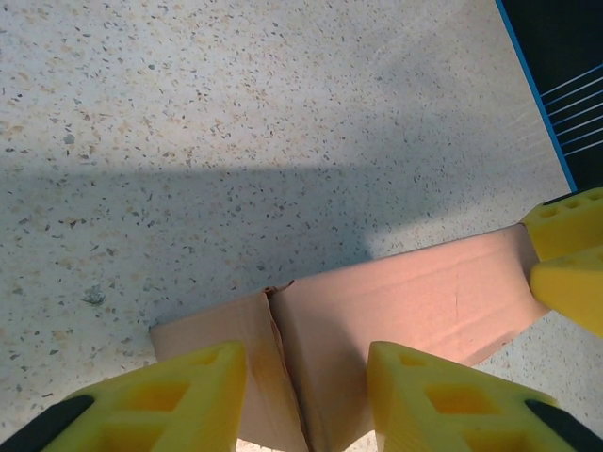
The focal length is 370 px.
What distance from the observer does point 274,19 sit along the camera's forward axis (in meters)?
0.27

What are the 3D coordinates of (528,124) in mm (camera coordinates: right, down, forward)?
(327, -145, 524)

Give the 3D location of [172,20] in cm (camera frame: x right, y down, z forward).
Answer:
(-7.6, -12.1, 21.4)

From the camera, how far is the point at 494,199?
39.3 centimetres

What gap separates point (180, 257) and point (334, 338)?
11.1cm

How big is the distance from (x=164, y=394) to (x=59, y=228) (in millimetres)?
114

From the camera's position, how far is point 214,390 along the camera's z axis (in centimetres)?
6.7

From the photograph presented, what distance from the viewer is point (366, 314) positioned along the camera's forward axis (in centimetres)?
9.9

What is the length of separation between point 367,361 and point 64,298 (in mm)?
124

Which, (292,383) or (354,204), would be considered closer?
(292,383)

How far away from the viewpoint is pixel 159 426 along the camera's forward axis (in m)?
0.06

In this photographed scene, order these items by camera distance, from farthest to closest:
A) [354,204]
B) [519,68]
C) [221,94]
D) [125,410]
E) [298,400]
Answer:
1. [519,68]
2. [354,204]
3. [221,94]
4. [298,400]
5. [125,410]

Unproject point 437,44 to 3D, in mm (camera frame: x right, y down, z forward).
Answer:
(158, -209, 421)

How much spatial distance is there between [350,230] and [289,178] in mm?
56

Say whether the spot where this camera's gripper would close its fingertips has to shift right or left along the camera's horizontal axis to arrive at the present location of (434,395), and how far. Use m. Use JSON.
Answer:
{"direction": "right", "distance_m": 0.024}

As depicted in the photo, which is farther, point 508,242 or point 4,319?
point 508,242

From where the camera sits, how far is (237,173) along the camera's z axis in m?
0.21

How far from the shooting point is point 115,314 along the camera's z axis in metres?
0.15

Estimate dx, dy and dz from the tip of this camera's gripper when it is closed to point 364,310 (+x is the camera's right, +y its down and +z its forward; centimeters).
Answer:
(1.6, -1.1, 0.6)

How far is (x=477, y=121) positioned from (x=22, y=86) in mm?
425

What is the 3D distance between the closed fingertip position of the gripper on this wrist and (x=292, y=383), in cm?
1.0

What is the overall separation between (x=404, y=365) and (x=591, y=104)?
2.305 ft

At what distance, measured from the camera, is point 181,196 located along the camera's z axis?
18.7cm

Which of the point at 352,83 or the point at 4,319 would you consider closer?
the point at 4,319

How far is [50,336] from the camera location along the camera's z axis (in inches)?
5.51

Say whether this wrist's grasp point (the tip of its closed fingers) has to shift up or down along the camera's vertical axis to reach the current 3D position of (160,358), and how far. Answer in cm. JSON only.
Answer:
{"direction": "down", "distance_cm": 2.2}

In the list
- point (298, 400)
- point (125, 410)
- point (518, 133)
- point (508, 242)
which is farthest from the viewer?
point (518, 133)
